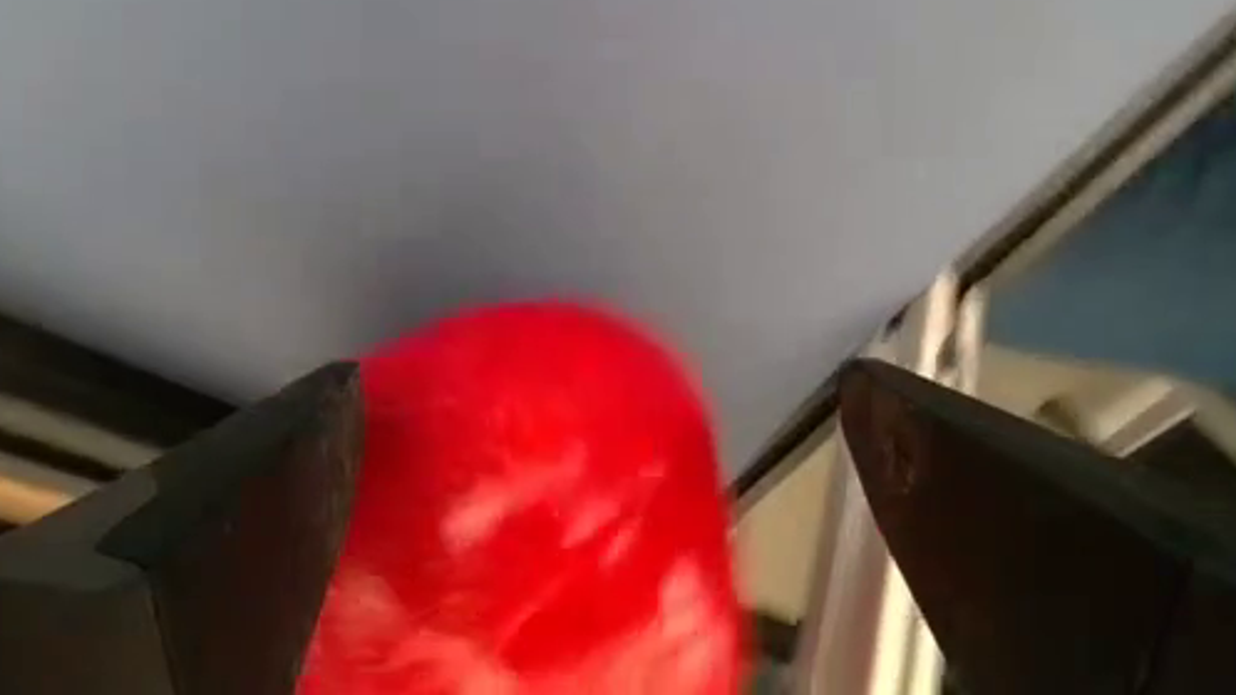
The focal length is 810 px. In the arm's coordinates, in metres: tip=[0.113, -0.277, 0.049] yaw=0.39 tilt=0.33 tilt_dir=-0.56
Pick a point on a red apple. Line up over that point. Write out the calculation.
Red apple: at (532, 497)
Going straight down, the gripper lands at: (522, 190)
Error right in the image ~ -0.009 m
Error up in the image ~ -0.024 m
Image right, in the arm's axes = (cos(yaw), sin(yaw)) = (cos(0.39), sin(0.39)) = (0.925, 0.380)
Image up, in the arm's axes = (-sin(yaw), cos(yaw)) = (-0.380, 0.925)
Move = error right * image right + error up * image up = -0.009 * (0.925, 0.380) + (-0.024) * (-0.380, 0.925) = (0.001, -0.026) m
Target = tip + move = (0.113, -0.277) + (0.001, -0.026) = (0.114, -0.303) m
Length of the move = sqrt(0.001**2 + (-0.026)**2) = 0.026 m
Lined up to begin with (within 0.02 m)? 0.026 >= 0.02, so no
